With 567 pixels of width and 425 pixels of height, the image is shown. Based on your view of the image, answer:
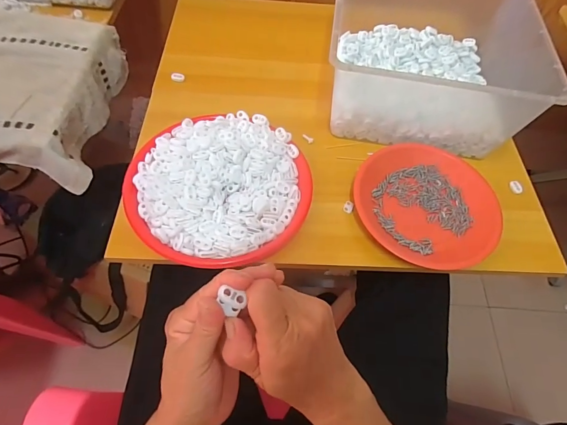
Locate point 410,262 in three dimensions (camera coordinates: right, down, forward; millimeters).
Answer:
(157, 62, 439)

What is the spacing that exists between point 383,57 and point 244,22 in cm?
25.5

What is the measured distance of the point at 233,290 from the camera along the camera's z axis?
0.829 ft

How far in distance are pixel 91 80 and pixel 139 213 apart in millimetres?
311

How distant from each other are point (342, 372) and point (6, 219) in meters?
1.05

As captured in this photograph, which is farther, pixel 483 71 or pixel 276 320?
pixel 483 71

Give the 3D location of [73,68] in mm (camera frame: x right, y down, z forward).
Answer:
(-346, -237, 582)

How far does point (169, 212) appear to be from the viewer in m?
0.43

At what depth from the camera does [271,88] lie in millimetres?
622

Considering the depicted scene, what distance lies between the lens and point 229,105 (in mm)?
599

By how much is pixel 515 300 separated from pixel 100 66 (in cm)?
111.2

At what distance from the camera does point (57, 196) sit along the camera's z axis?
68.4 cm

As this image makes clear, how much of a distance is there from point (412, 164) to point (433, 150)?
3.5cm

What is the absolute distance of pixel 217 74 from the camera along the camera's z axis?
61.6 cm

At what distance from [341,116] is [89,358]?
0.80 m

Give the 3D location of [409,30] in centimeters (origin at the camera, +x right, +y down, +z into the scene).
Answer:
(22.2, -31.9, 62.1)

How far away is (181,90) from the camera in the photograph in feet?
1.92

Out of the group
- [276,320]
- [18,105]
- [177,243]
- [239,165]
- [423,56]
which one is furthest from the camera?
[423,56]

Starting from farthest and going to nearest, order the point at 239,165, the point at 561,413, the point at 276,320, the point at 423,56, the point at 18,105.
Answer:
the point at 561,413, the point at 423,56, the point at 18,105, the point at 239,165, the point at 276,320

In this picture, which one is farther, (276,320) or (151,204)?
(151,204)

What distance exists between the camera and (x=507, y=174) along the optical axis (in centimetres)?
54.1

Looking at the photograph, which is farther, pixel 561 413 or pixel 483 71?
pixel 561 413

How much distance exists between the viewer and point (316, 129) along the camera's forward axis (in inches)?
22.14
